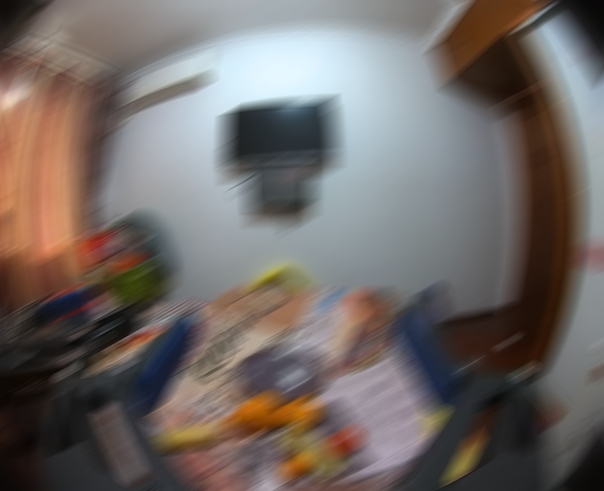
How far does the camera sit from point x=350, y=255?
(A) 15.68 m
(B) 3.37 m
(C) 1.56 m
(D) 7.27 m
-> (C)
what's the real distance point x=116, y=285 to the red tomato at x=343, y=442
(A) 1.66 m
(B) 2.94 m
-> (A)
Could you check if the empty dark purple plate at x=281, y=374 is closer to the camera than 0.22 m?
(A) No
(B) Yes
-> (A)
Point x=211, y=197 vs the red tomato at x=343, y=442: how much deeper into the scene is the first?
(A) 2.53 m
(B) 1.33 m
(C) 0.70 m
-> (B)
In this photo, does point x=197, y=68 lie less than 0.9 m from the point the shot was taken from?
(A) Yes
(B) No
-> (B)
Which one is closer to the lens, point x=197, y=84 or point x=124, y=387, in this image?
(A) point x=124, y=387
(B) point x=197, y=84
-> (A)
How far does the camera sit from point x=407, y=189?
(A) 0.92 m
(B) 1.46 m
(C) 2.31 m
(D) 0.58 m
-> (B)
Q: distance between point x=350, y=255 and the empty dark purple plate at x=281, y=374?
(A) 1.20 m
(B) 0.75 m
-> (A)
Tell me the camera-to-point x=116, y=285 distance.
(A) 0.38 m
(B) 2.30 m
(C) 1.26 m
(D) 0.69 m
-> (C)
